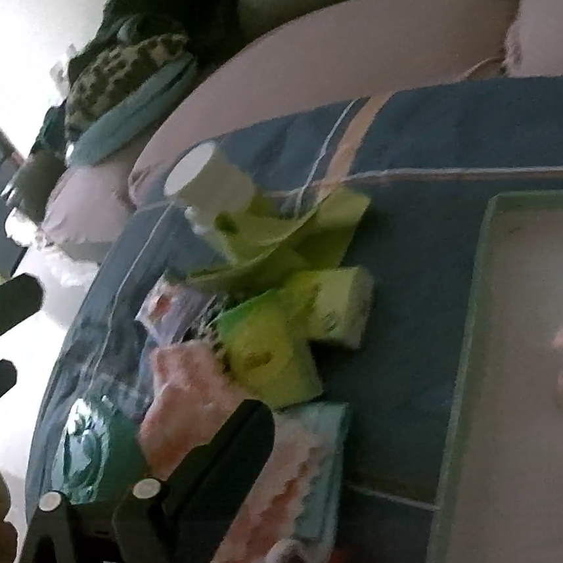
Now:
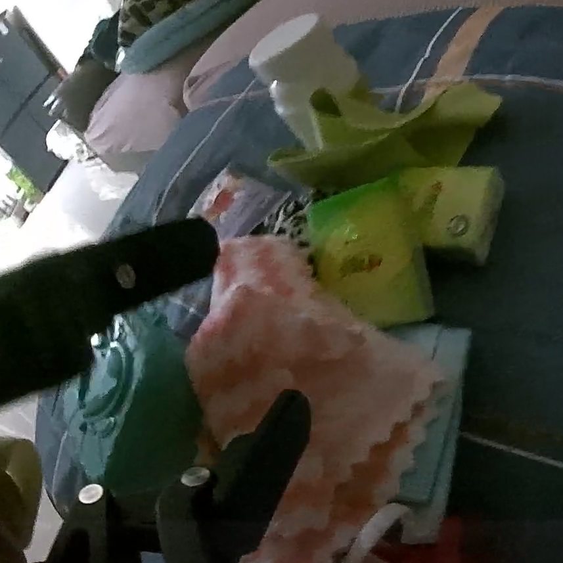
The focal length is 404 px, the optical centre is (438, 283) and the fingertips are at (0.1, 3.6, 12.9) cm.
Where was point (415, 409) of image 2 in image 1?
[301, 469]
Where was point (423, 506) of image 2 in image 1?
[315, 541]
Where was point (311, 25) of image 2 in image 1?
[209, 156]
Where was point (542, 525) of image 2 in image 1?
[410, 555]
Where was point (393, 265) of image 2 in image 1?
[281, 360]
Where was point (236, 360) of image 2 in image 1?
[171, 439]
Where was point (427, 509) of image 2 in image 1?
[318, 543]
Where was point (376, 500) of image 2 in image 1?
[279, 538]
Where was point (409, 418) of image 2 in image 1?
[297, 476]
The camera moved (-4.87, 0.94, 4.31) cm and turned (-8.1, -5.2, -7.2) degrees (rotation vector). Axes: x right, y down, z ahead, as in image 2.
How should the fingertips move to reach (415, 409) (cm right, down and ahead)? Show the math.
Match in image 1: (301, 469)
Lens distortion: too large to triangulate
Depth ≈ 13.9 cm
Right of the camera ≈ -0.8 cm
Down from the camera ≈ 4.5 cm
From the fingertips = (right, down, depth) − fingertips = (-0.8, 4.5, 13.9) − (0.1, 3.6, 12.9) = (-0.9, 0.9, 1.0) cm
Between the fingers? maybe
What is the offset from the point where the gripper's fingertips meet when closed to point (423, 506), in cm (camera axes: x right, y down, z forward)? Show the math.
Match in image 1: (315, 541)
Lens distortion: too large to triangulate
Depth ≈ 12.6 cm
Right of the camera ≈ -0.5 cm
Down from the camera ≈ 7.8 cm
From the fingertips = (right, down, depth) − fingertips = (-0.5, 7.8, 12.6) − (0.1, 3.6, 12.9) = (-0.6, 4.2, -0.3) cm
Between the fingers? no
